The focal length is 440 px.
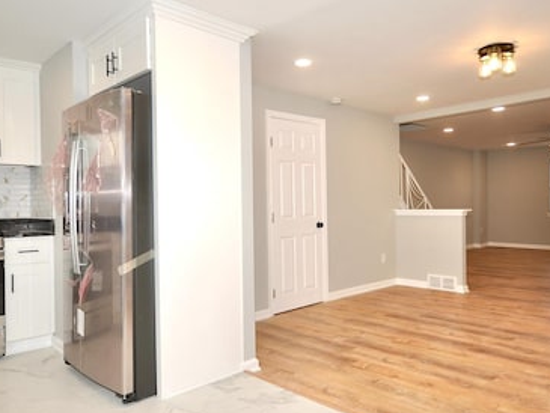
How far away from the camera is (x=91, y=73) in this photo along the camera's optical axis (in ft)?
10.6

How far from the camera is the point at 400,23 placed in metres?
2.95

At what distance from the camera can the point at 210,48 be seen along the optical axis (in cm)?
283

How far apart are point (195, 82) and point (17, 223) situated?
201 cm

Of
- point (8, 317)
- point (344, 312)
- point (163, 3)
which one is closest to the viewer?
point (163, 3)

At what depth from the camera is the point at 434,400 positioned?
2.54 m

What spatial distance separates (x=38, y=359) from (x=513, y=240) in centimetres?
996

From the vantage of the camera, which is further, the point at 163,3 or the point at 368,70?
the point at 368,70

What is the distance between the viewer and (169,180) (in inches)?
104

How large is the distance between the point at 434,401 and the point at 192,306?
1.52 meters

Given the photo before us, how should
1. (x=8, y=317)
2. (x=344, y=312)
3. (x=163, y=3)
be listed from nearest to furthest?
(x=163, y=3) < (x=8, y=317) < (x=344, y=312)

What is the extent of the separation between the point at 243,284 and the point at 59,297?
1.60 metres

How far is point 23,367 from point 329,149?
365 centimetres

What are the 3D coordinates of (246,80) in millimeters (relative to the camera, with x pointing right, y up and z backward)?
(-195, 878, -3070)

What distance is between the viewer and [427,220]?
577 centimetres

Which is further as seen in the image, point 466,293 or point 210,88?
point 466,293

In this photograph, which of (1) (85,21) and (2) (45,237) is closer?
(1) (85,21)

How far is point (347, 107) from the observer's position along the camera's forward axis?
549 cm

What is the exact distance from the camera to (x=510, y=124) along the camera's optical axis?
268 inches

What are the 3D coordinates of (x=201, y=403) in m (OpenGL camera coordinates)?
(-0.42, -1.12, -2.56)

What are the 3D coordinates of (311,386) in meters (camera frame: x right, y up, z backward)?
(0.23, -1.12, -2.78)

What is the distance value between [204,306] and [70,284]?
944 millimetres

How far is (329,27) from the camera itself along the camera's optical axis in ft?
9.97
